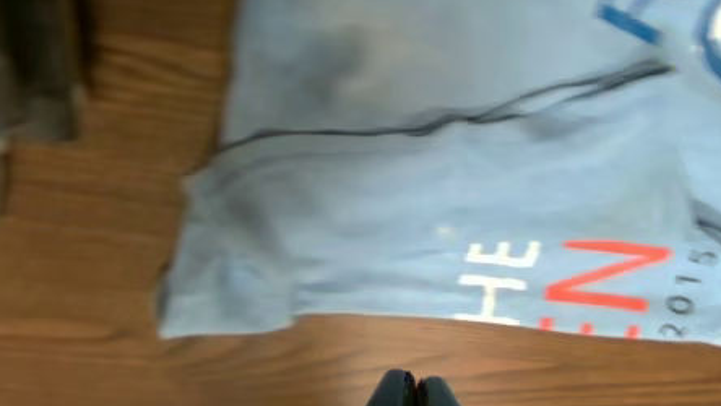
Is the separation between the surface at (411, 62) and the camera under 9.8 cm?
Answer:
no
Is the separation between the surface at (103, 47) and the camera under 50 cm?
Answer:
yes
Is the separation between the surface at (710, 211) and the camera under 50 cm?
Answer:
yes
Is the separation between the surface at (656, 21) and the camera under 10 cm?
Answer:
no
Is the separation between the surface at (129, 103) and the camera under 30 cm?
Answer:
yes
